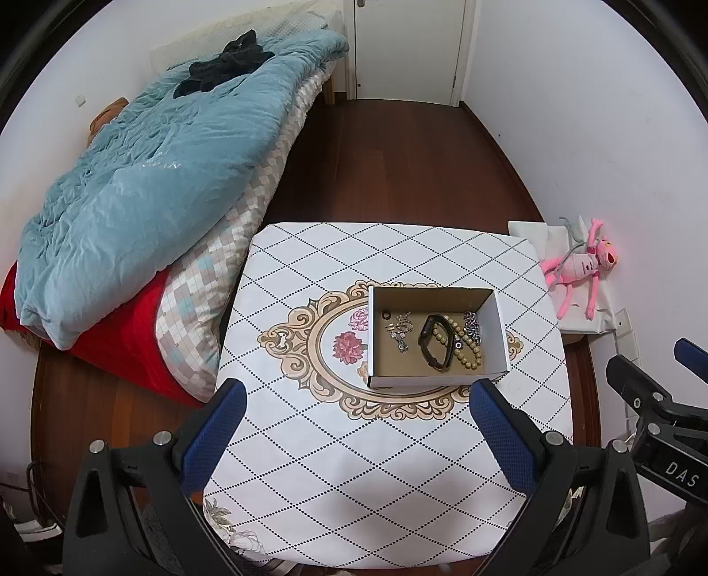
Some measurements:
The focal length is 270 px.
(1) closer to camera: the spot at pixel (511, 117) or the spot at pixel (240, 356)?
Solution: spot at pixel (240, 356)
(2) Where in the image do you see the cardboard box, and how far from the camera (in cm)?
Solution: (436, 382), 32 centimetres
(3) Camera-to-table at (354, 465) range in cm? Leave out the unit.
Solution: 31
